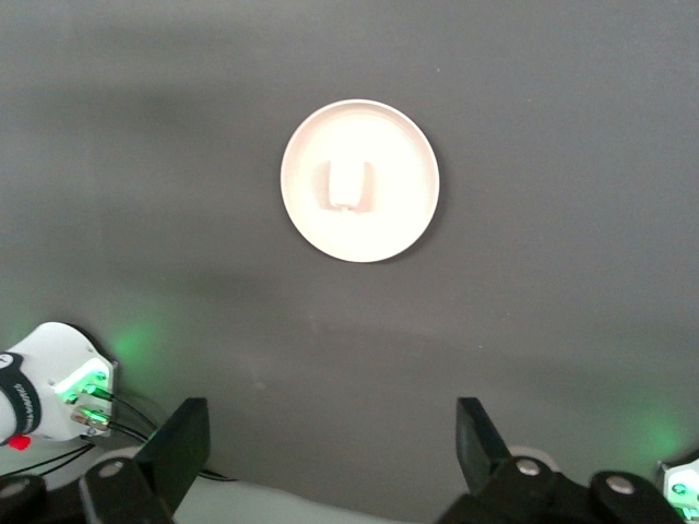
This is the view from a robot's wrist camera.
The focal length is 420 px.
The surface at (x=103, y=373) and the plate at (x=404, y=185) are fifty-six centimetres apart.
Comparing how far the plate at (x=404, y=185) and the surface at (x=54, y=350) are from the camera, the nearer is the plate at (x=404, y=185).
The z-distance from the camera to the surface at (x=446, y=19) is forty-seven centimetres.
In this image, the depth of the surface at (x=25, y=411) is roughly fifty-five centimetres.
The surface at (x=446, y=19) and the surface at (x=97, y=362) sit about seventy centimetres from each other.
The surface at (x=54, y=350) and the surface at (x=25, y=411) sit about ten centimetres from each other.
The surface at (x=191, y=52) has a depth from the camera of fifty-three centimetres.
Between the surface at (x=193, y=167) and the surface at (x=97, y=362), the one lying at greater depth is the surface at (x=97, y=362).
